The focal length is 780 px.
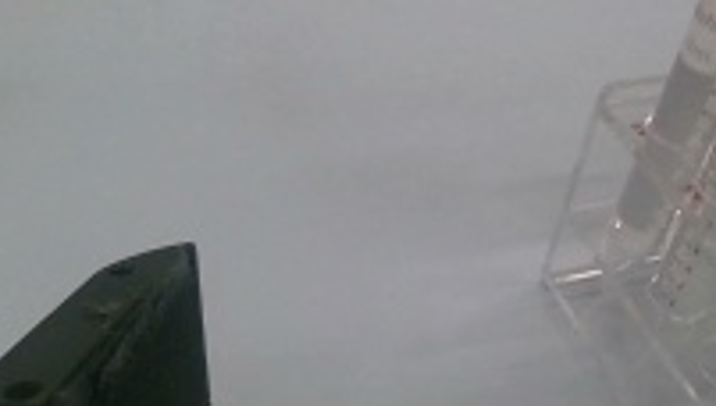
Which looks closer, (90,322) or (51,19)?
(90,322)

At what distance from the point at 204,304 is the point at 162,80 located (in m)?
0.124

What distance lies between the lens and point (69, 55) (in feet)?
1.093

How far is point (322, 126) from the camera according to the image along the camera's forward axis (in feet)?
1.001

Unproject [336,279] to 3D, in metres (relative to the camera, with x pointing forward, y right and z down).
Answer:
(0.244, -0.006, 0.024)

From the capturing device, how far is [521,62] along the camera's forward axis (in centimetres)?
35.0

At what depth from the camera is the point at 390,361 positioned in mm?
221

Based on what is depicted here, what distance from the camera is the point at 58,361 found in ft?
0.227

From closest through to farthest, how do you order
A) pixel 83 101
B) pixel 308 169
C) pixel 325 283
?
pixel 325 283, pixel 308 169, pixel 83 101

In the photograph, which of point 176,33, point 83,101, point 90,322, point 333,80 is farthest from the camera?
point 176,33

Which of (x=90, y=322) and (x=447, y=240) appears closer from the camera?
(x=90, y=322)

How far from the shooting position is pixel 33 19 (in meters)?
0.352

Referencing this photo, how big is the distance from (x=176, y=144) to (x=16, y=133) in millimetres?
57

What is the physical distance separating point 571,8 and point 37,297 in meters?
0.285

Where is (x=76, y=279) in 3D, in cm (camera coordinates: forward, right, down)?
(23.9, -8.5, 2.4)

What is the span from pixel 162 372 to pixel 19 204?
0.205 meters

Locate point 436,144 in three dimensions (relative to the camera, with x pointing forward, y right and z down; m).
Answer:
(0.301, 0.031, -0.022)

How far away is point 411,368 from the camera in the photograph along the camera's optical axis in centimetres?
21.9

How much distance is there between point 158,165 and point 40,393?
0.225 meters

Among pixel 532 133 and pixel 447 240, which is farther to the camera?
pixel 532 133

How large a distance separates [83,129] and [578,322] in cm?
19.0

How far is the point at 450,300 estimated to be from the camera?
9.42 inches

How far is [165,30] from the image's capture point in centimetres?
35.3
